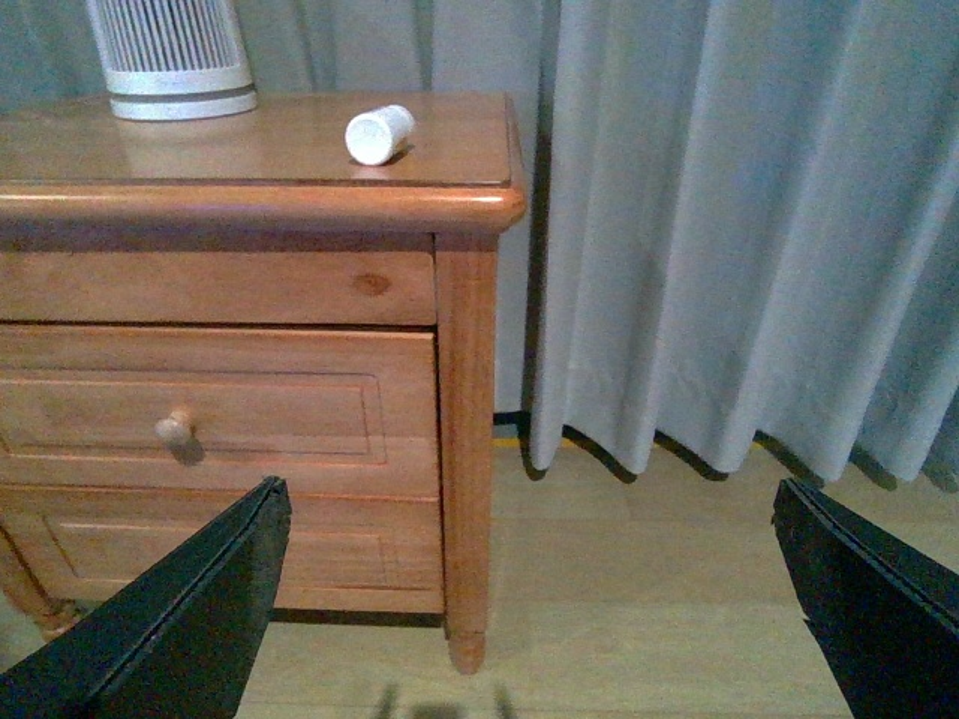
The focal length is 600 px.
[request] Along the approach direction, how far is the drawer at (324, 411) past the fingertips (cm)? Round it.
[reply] 28cm
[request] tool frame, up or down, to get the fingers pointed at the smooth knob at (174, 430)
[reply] Down
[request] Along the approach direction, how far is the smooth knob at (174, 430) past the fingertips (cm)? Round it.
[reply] 27cm
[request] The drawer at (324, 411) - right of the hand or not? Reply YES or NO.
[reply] NO
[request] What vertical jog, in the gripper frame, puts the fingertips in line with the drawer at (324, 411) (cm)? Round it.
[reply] Down: 17cm
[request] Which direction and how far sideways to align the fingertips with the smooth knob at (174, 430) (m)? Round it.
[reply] Left: 0.23m
